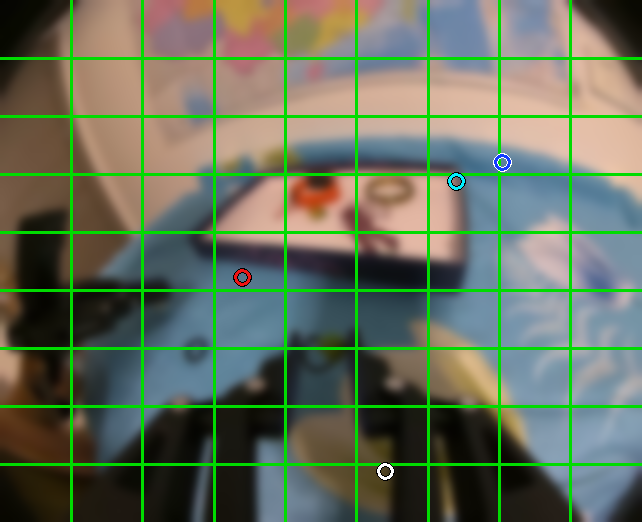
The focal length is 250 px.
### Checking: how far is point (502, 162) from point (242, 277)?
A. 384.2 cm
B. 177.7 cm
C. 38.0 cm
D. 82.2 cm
C.

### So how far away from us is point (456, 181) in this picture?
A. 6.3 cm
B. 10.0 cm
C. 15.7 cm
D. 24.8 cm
D.

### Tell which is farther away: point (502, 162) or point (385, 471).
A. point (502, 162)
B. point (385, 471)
A.

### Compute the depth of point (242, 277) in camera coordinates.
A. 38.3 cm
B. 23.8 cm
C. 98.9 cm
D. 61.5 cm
B.

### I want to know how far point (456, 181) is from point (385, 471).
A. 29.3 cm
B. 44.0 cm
A.

